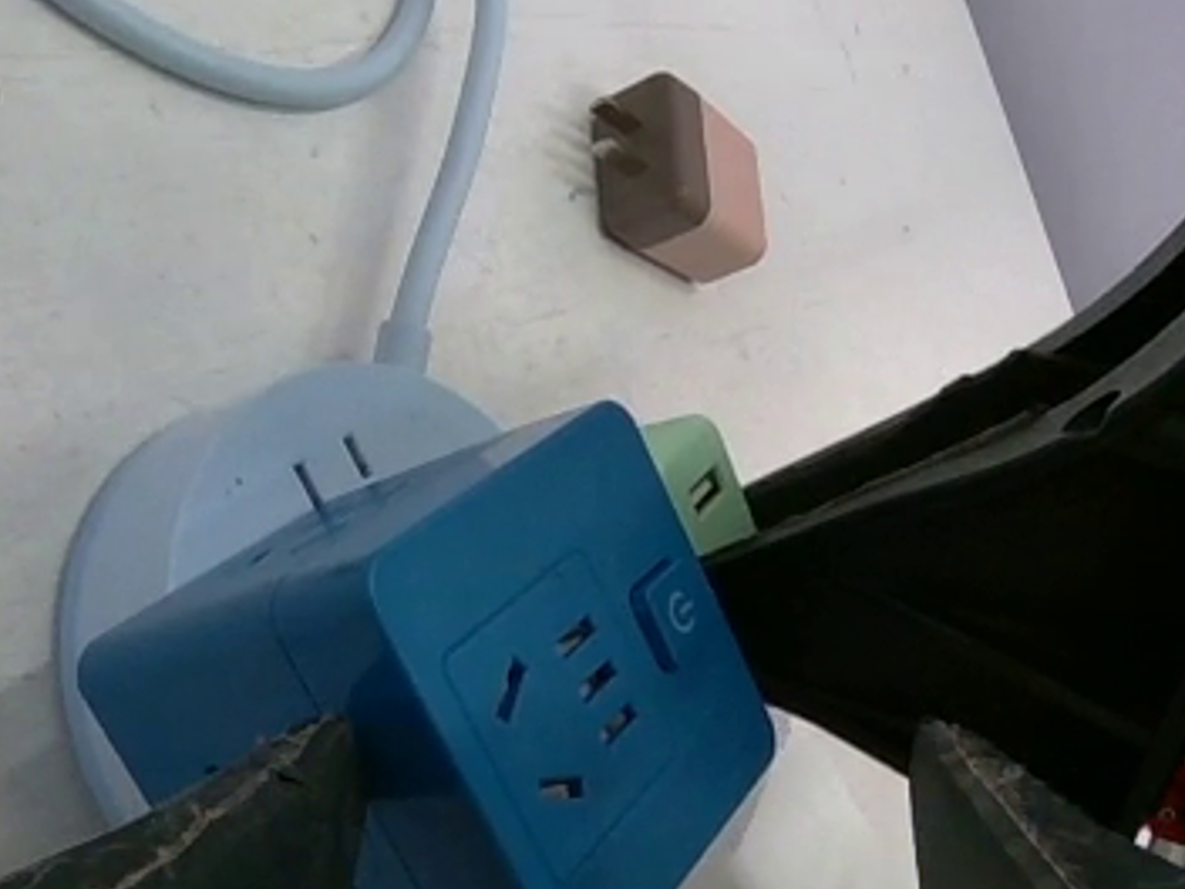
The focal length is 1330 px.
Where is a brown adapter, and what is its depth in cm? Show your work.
Position in the image: (678, 166)
Edge pixels: (668, 75), (688, 276)
Apparent span = √((688 - 668)² + (276 - 75)²) = 202 px
Physical span ≈ 5.2 cm
Distance = focal length × physical span / apparent span = 1330 × 5.2 / 202 = 34.2 cm
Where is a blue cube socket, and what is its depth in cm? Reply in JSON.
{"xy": [506, 614], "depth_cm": 15.6}
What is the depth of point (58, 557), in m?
0.21
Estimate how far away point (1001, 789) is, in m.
0.12
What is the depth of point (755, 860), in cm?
29.2
